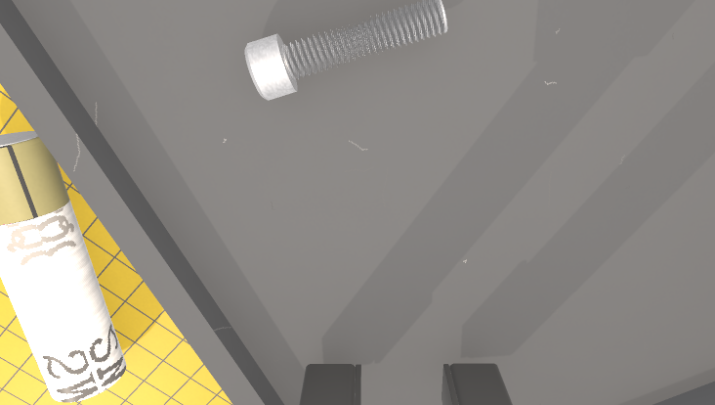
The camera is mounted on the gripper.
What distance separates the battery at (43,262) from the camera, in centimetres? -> Approximately 11.7 cm
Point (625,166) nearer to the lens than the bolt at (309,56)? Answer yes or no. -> No
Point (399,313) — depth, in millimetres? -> Approximately 140 mm
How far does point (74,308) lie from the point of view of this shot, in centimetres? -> Approximately 12.3 cm
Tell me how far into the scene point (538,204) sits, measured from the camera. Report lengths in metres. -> Approximately 0.130 m
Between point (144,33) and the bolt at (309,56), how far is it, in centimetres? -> Approximately 3.8 cm
